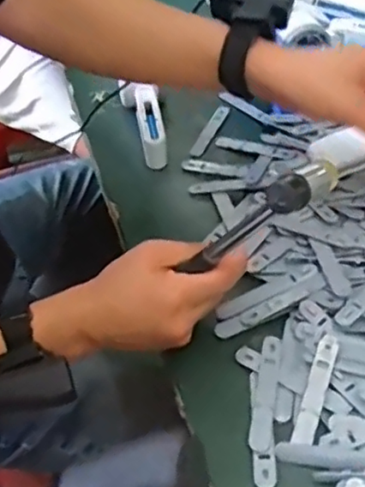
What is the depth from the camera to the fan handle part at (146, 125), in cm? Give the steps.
Edges: (138, 83), (151, 169)
True span parallel to the image plane ≈ 9.8 cm
Apparent span = √((151 − 138)² + (169 − 83)²) = 87 px
Focal length ≈ 600 px
Distance = focal length × true span ÷ apparent span = 600 × 9.8 ÷ 87 = 67.6 cm
